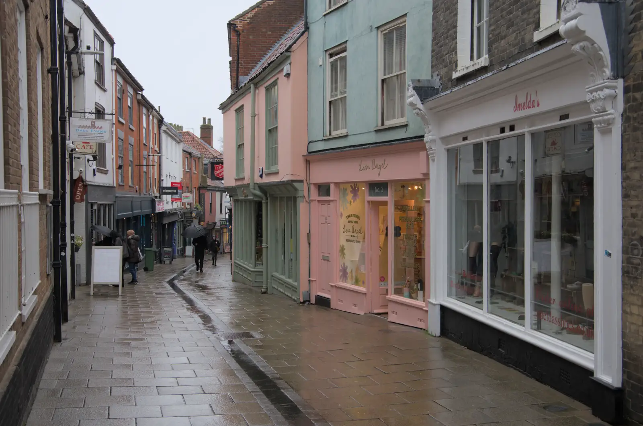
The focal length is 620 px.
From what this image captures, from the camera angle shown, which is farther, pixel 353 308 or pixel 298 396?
pixel 353 308

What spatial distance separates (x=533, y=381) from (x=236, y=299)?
9996 mm

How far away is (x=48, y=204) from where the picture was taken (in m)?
10.2

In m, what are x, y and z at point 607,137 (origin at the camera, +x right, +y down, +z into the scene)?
(2.81, -0.74, 6.12)

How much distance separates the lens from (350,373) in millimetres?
8117

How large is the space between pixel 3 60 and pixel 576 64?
551cm

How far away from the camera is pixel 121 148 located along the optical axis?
88.0ft

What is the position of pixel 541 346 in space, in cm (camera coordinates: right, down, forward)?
(257, 156, 729)

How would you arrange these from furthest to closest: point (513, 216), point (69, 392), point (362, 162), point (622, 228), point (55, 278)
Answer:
point (362, 162) > point (55, 278) > point (513, 216) > point (69, 392) > point (622, 228)

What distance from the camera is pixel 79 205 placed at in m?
19.1

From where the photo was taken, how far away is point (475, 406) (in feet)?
21.6

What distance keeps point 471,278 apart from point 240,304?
23.9ft

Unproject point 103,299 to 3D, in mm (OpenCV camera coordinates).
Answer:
(-5500, 2179, 15766)

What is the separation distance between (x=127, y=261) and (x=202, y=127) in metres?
45.8

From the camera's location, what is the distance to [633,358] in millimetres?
5781

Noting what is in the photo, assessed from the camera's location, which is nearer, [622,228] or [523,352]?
[622,228]

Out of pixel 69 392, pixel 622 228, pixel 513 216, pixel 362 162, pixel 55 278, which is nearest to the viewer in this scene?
pixel 622 228

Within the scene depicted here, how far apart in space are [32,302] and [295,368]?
3409 mm

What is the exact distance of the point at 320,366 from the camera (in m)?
8.56

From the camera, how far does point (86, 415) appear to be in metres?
6.25

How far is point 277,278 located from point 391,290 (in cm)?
574

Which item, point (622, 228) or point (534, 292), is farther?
point (534, 292)

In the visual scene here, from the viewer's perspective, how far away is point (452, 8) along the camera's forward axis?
9.78 m
